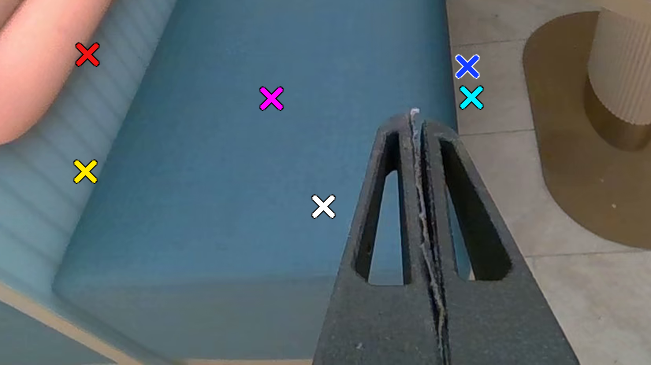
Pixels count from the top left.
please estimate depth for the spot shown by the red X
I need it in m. 0.82
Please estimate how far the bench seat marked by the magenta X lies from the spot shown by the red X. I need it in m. 0.29
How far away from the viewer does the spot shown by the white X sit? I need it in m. 0.68
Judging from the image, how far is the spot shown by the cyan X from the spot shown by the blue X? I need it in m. 0.12
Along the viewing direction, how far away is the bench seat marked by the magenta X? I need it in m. 0.81
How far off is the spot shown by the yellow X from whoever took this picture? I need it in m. 0.82
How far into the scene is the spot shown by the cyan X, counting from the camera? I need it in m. 1.26
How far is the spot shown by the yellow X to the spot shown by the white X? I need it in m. 0.40
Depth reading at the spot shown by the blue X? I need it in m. 1.33
